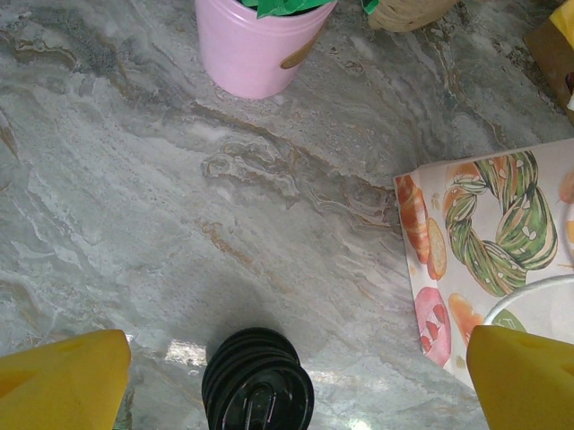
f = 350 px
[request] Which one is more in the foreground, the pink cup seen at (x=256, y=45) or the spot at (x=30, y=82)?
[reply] pink cup seen at (x=256, y=45)
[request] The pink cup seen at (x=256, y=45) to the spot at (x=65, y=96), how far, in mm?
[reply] 208
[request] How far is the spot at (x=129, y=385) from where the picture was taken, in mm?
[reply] 347
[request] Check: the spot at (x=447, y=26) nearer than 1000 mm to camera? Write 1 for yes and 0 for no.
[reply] 1
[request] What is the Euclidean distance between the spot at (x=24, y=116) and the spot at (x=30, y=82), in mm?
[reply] 32
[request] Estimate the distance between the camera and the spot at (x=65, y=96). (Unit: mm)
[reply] 334
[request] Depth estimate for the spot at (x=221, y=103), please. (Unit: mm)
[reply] 363
